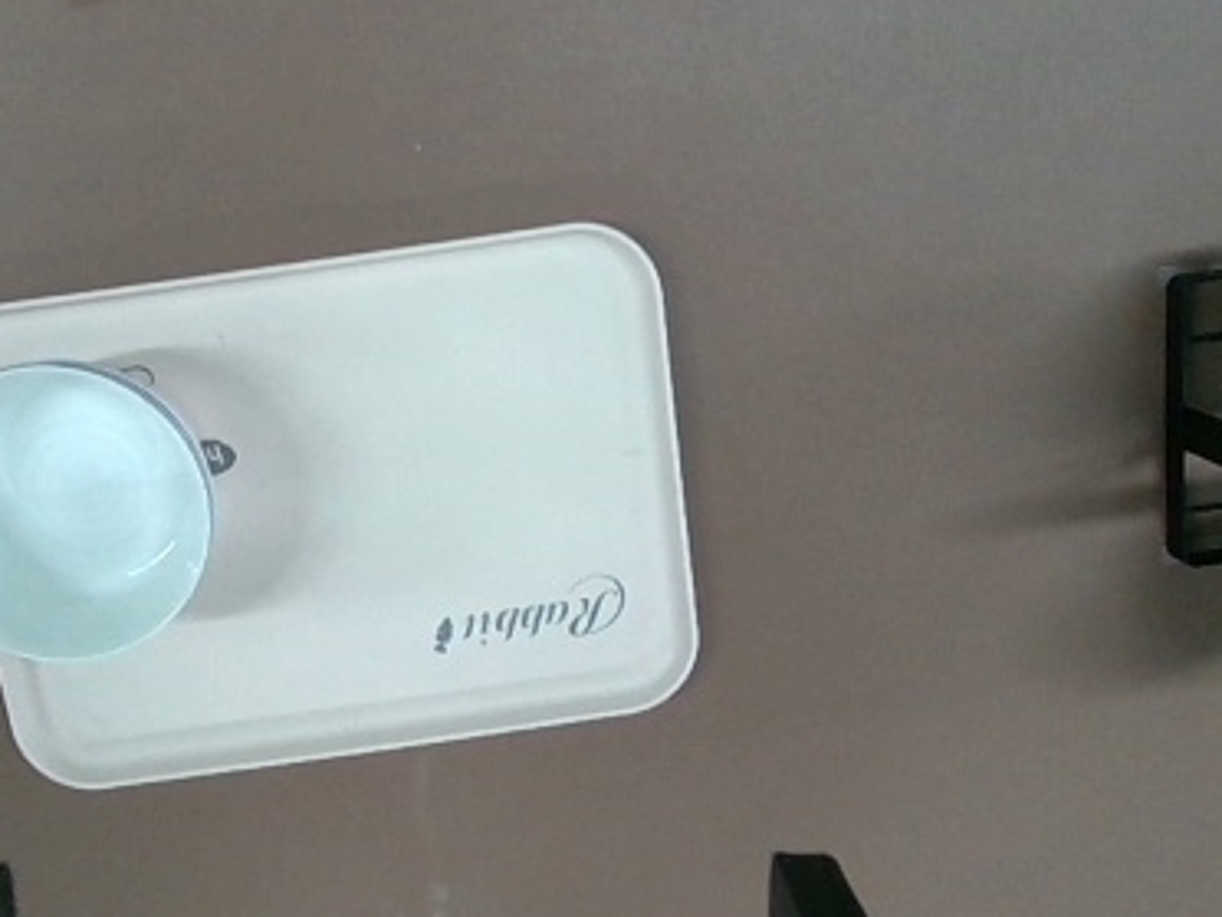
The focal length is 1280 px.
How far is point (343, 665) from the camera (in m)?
0.567
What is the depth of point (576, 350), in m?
0.540
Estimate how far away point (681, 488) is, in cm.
55.6
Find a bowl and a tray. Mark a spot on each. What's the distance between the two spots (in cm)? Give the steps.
Bowl: pixel (54, 514), depth ≈ 53.0 cm
Tray: pixel (474, 422), depth ≈ 54.5 cm
Offset in the image plane ≈ 17.9 cm
Depth offset = 54.5 − 53.0 = 1.5 cm
Total distance = √(offset in the image plane² + depth offset²) = √(17.9² + 1.5²) = 18.0 cm
